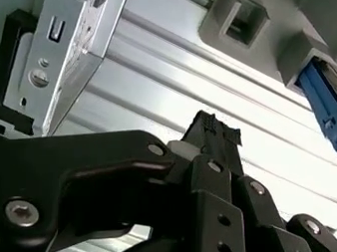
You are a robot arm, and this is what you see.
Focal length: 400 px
Prompt: Compare the depth of pixel <70, 9> and pixel <313, 88>. Which is farther?
Response: pixel <313, 88>

Prompt: I'd like the distance from the camera to pixel <32, 20>.
Response: about 19.2 cm

Prompt: Is distance camera to pixel <284, 33> smaller than 80 cm? Write 1 for yes and 0 for no.
Response: 1

Prompt: Looking at this photo, what's the depth of pixel <159, 240>?
Response: about 8.7 cm

